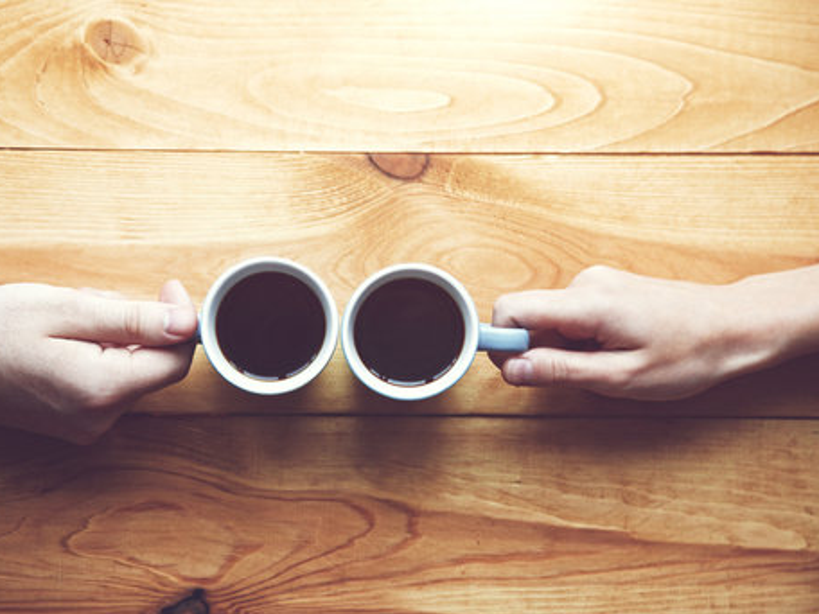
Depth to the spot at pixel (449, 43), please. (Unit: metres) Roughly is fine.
0.60 m
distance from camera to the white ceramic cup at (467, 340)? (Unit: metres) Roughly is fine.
0.52 m
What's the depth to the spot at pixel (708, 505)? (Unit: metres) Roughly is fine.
0.60 m
